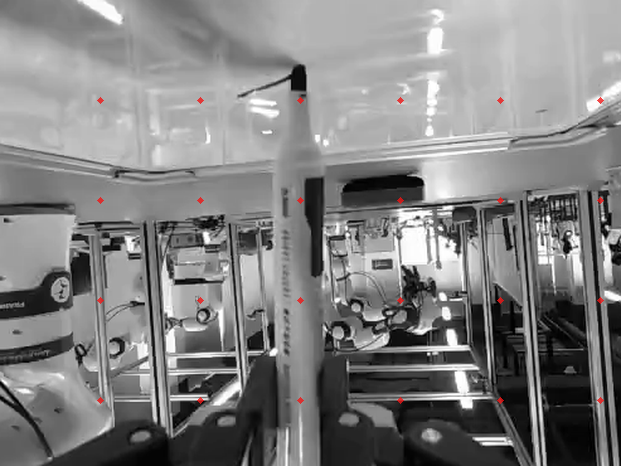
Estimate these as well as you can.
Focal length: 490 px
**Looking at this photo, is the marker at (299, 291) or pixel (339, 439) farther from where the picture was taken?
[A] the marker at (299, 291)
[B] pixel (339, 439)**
[A]

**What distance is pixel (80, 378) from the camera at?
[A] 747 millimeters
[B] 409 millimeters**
[A]

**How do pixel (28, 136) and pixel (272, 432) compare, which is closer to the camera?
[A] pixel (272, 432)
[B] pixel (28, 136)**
[A]

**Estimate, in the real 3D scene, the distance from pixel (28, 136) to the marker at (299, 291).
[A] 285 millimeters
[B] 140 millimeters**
[B]

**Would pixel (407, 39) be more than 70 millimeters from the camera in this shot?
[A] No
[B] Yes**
[B]

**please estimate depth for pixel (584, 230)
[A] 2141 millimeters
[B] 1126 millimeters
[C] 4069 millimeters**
[B]

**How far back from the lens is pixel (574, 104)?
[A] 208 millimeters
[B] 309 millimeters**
[A]

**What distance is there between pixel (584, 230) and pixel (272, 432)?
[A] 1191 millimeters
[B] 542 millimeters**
[A]

